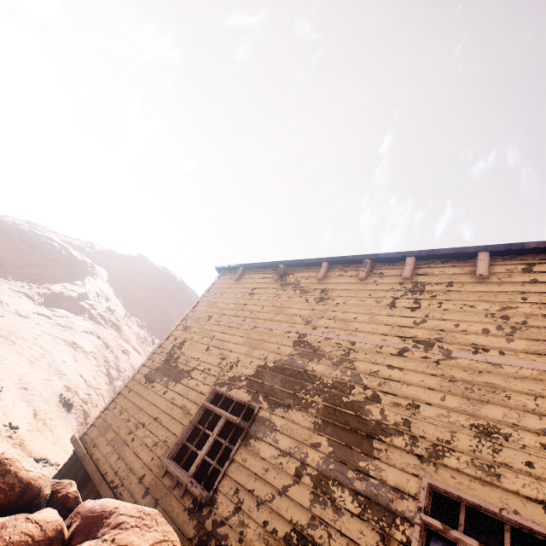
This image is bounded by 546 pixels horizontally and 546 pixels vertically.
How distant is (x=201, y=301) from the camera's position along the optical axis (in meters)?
9.09

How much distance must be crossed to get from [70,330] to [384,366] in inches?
847

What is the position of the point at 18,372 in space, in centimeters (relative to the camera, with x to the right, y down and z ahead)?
(-969, 378, 1039)

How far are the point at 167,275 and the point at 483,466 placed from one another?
54.3 m

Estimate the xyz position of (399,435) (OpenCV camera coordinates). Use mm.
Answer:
(1615, 2072, 3480)

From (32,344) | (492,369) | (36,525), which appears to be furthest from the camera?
(32,344)

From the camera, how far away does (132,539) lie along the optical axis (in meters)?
2.18

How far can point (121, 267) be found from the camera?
4247 cm

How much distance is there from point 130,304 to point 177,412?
35729mm

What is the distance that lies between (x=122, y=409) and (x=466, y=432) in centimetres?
714

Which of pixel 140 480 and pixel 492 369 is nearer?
pixel 492 369

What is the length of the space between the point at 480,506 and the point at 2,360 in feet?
47.6

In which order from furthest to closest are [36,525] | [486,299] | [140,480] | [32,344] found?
[32,344] → [140,480] → [486,299] → [36,525]

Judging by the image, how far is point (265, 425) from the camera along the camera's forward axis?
4.51 m

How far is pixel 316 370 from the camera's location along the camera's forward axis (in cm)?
482

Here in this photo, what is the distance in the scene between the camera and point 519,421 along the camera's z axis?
9.93 feet

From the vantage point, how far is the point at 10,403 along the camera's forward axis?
9.00 m

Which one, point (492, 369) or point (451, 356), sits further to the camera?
point (451, 356)

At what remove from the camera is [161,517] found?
2.50 metres

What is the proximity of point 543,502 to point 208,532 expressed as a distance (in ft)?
12.6

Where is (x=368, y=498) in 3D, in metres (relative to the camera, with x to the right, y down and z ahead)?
(1.10, 2.62, 3.17)

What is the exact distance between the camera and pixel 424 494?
9.61 ft
